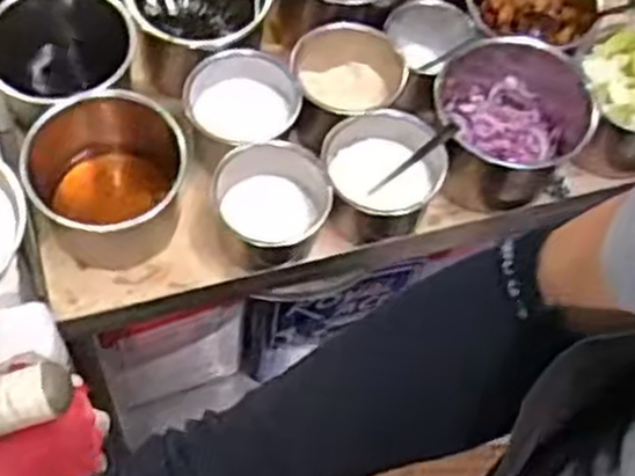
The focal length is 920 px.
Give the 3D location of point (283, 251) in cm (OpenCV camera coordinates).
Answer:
(-3.5, 1.4, 89.9)

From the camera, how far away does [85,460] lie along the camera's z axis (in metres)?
0.793

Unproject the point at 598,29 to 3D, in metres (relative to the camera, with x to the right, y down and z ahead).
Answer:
(0.281, -0.209, 1.000)

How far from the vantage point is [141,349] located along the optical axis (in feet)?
4.508

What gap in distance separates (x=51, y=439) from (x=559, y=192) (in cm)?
56.7

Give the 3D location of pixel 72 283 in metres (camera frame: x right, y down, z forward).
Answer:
(-0.248, 0.045, 0.908)

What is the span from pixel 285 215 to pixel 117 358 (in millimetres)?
526

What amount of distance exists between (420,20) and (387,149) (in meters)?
0.159

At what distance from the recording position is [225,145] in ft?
3.105

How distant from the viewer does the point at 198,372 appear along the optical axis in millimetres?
1391

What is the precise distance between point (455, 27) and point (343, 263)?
0.283 meters

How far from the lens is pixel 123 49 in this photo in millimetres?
1015

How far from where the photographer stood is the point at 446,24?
102.2 centimetres

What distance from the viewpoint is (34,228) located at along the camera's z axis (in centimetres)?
90.0

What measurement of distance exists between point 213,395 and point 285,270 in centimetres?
56.0

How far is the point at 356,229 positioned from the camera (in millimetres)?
933

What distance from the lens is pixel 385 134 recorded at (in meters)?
0.951
